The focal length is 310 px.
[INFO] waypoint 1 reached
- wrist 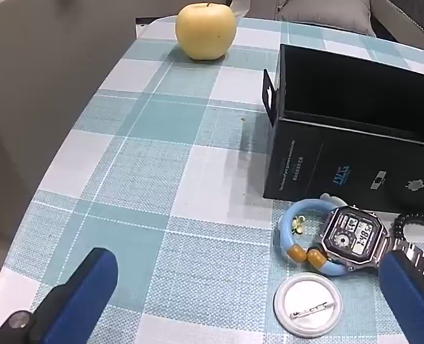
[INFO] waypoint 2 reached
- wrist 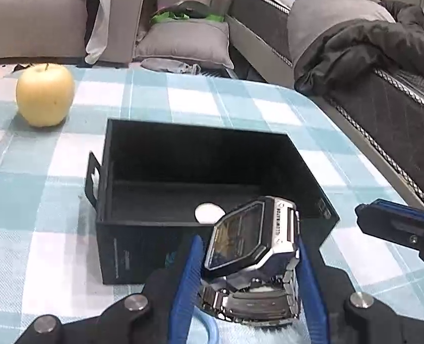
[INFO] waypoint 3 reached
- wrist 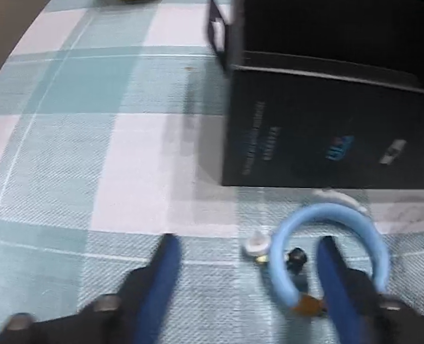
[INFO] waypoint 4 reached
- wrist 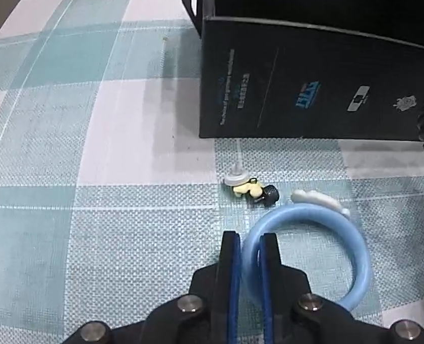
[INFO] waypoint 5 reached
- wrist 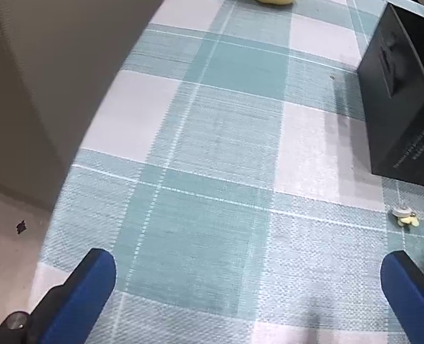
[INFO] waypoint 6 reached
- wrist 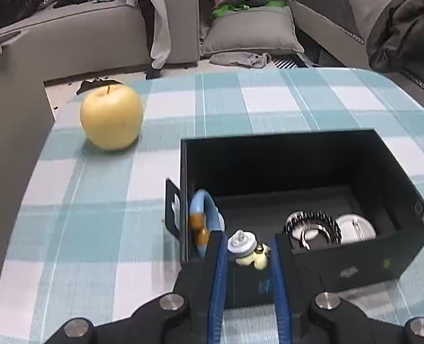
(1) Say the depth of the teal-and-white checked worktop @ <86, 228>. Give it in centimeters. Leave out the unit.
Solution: 27.6
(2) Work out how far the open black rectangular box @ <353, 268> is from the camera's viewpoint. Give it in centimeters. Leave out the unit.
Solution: 19.0
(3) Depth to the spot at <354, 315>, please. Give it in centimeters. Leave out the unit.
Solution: 6.9
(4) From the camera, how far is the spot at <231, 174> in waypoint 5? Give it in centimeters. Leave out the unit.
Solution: 17.5
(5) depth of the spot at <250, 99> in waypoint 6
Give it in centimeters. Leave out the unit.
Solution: 44.3
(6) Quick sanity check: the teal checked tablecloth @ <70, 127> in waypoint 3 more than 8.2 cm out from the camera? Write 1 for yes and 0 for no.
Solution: 1
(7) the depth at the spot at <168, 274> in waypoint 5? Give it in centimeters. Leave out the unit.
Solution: 14.2
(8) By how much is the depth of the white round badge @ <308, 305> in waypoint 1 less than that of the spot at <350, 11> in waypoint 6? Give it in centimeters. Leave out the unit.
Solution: 83.2
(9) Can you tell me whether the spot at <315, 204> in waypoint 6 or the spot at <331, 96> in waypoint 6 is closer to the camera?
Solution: spot at <315, 204> in waypoint 6
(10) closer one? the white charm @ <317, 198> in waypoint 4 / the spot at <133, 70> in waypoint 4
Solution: white charm @ <317, 198> in waypoint 4
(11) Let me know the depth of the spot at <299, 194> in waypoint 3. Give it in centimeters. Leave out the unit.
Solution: 15.3
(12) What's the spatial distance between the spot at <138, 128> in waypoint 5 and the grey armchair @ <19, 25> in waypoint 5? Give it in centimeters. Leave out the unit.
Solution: 12.5
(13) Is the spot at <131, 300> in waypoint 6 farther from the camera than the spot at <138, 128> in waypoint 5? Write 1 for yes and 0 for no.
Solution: 1
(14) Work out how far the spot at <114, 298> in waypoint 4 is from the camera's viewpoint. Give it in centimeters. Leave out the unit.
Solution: 12.0
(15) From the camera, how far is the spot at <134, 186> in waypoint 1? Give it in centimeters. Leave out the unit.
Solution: 23.4
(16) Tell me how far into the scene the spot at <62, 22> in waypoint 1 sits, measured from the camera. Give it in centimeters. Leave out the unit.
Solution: 30.8
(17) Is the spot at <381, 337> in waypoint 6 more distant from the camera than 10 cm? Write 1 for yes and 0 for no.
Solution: 0
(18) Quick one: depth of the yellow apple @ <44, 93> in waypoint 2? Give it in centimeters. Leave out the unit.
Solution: 29.9
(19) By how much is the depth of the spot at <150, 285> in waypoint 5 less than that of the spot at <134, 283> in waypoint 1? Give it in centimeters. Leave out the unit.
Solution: 4.2
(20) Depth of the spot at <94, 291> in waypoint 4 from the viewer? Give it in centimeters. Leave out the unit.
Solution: 12.1
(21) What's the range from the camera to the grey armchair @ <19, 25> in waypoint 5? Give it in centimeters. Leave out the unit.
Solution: 17.6
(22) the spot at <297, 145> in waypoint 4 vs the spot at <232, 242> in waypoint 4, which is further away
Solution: spot at <297, 145> in waypoint 4
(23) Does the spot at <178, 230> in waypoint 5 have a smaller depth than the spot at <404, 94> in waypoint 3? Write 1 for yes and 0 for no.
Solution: 0
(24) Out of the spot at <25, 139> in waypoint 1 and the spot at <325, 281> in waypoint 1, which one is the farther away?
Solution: spot at <25, 139> in waypoint 1
